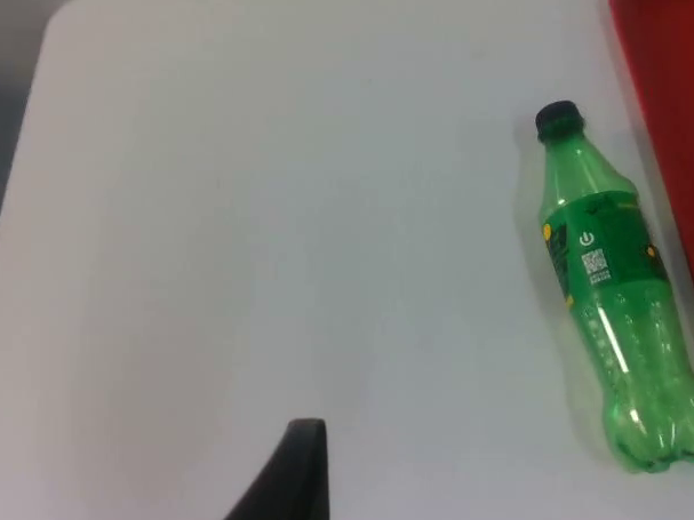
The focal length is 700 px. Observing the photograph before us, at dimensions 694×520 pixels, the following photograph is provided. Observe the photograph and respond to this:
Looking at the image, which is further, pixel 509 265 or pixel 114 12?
pixel 114 12

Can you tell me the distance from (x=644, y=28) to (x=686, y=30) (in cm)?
3.3

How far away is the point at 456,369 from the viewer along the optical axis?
1.445 ft

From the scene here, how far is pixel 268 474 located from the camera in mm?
93

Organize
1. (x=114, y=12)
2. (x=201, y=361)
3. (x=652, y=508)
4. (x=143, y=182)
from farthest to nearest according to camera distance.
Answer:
(x=114, y=12)
(x=143, y=182)
(x=201, y=361)
(x=652, y=508)

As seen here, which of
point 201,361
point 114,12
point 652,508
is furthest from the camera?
point 114,12

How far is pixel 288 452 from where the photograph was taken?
10.2 cm

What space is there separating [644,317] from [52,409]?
0.36 meters

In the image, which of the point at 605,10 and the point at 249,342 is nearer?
the point at 249,342

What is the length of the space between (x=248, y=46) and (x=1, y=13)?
0.772ft

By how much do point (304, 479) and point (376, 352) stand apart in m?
0.36

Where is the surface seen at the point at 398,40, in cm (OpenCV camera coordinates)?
(4.1, -17.6, 56.9)

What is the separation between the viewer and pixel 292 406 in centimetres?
43.8

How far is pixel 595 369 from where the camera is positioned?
41.5cm

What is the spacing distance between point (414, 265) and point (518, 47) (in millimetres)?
207

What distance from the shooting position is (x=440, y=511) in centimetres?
40.3

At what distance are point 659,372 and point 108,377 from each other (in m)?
0.33

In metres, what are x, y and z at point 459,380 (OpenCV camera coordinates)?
(0.070, 0.075, 0.437)

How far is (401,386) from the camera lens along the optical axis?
0.44 m

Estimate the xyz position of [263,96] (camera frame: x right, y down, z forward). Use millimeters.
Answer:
(-65, -128, 554)

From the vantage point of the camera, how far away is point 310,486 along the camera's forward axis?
90 mm

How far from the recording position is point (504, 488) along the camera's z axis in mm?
406

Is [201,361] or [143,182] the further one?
[143,182]
